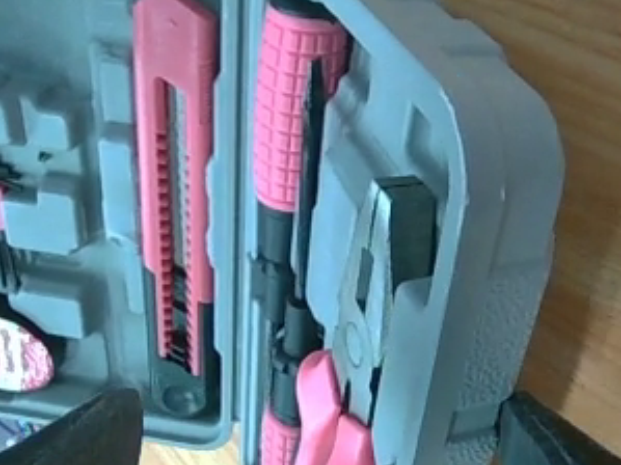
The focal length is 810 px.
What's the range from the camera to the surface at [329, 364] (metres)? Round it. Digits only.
0.17
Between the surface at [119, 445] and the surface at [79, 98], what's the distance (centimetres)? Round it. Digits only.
12
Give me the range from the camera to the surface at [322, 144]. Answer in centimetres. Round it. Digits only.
17
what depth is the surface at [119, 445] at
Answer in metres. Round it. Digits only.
0.14
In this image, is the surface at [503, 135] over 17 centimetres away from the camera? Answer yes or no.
no
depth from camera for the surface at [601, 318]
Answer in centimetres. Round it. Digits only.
17
